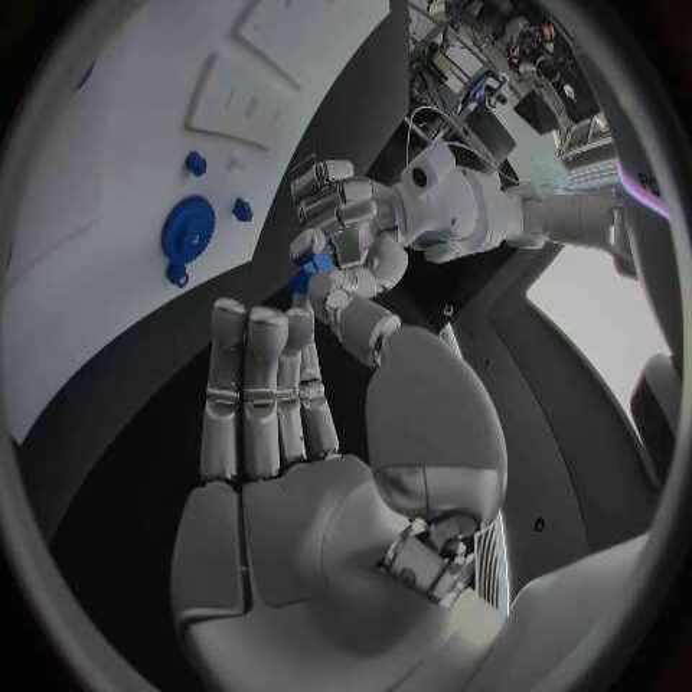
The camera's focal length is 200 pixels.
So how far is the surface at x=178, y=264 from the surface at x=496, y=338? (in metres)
2.86 m
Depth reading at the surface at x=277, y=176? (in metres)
0.23 m
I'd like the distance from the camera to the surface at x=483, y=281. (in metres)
2.58 m
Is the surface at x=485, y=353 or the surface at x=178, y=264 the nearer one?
the surface at x=178, y=264
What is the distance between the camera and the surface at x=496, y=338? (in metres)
2.02 m
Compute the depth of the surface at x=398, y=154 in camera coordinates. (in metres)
1.11 m
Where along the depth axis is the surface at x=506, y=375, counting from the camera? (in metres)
1.74 m
